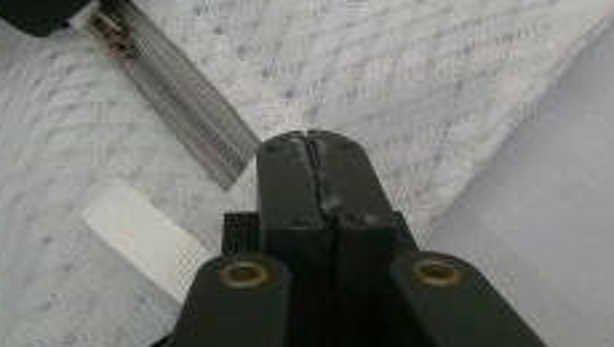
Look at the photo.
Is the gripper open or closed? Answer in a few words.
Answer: It is closed.
What distance separates the point at x=286, y=278 from the camera? Tell me briefly.
Answer: 6.8 cm from the camera.
The zipper at x=172, y=97 is how far from the camera? Answer in a sentence.
Answer: It's about 12.6 cm away.
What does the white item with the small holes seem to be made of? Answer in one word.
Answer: Fabric
Can you see whether the point at x=6, y=198 or the point at x=316, y=236 is farther from the camera? Tell me briefly.
Answer: The point at x=6, y=198, I'd say.
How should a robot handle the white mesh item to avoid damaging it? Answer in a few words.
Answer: Grip gently, avoid snagging it.
